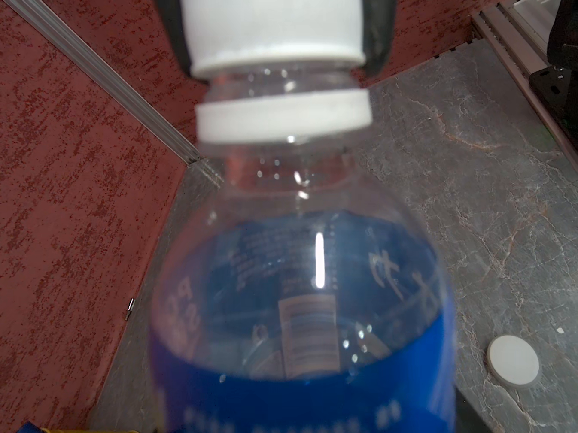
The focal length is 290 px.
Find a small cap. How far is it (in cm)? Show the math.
Pixel: (510, 355)
Edge pixels: (495, 375), (531, 347)
Apparent size = sqrt((531 - 495)^2 + (375 - 347)^2) = 46 px
Actual size ≈ 4.0 cm
Depth = focal length * actual size / apparent size = 290 * 4.0 / 46 = 25.2 cm
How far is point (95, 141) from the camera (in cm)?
59.6
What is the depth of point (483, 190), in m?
0.36
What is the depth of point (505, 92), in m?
0.43
